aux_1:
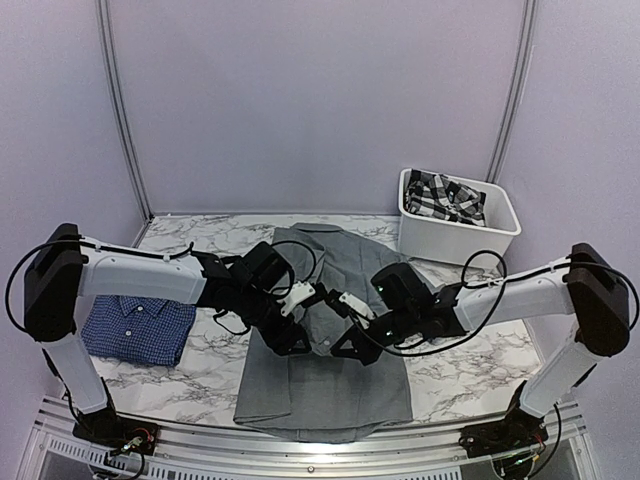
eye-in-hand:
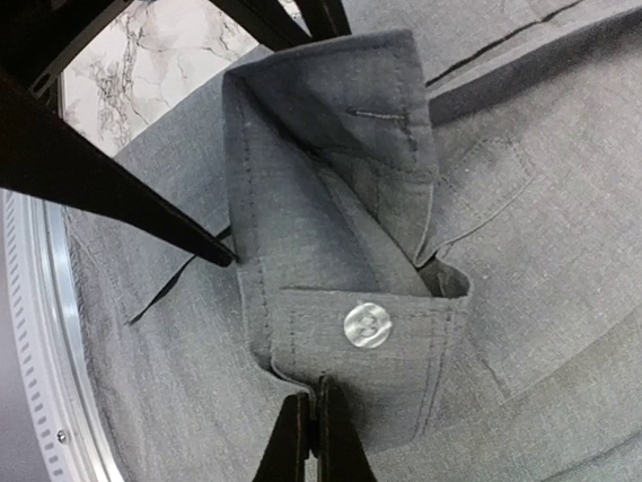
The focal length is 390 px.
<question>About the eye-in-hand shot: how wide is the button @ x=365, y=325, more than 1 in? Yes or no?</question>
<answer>no</answer>
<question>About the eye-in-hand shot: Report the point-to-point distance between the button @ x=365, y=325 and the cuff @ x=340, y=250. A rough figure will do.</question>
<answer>around 1 in</answer>
